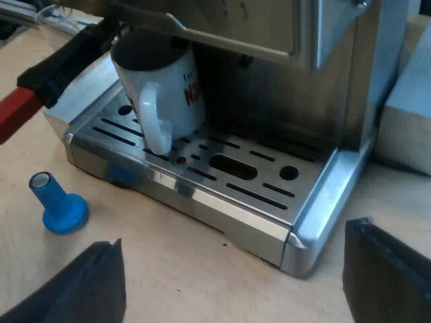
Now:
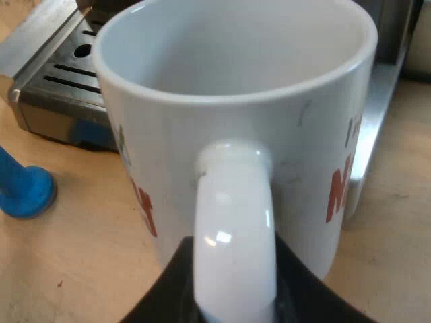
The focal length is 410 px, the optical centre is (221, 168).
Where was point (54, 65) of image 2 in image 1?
[101, 119]
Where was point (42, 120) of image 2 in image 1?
[86, 160]
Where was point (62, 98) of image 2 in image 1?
[104, 146]
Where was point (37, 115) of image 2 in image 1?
[83, 155]
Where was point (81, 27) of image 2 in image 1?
[126, 91]
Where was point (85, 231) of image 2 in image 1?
hidden
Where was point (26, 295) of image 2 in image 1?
hidden
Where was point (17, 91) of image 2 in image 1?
[71, 135]
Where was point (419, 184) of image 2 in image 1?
hidden
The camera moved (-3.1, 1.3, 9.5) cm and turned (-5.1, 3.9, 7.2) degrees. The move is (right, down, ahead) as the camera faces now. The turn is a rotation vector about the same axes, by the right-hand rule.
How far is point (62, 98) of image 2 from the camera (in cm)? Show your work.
Match in image 1: (104, 146)
Lens distortion: small
Without the rotation = (104, 146) rotated by (5.1, -3.9, -7.2) degrees = (68, 125)
Shift in y = 125 - 98 = 27 px
Pixels from centre = 125 - 168 = -43 px
Depth = (focal length * move down - pixels from centre * move ahead) / shift = (410 * 1.3 - (-43) * 9.5) / 27 = (533 - (-408.5)) / 27 = 941.5 / 27 = 34.9 cm
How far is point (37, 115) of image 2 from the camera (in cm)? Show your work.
Match in image 1: (83, 155)
Lens distortion: small
Without the rotation = (83, 155) rotated by (5.1, -3.9, -7.2) degrees = (48, 137)
Shift in y = 137 - 115 = 22 px
Pixels from centre = 137 - 168 = -31 px
Depth = (focal length * move down - pixels from centre * move ahead) / shift = (410 * 1.3 - (-31) * 9.5) / 22 = (533 - (-294.5)) / 22 = 827.5 / 22 = 37.6 cm
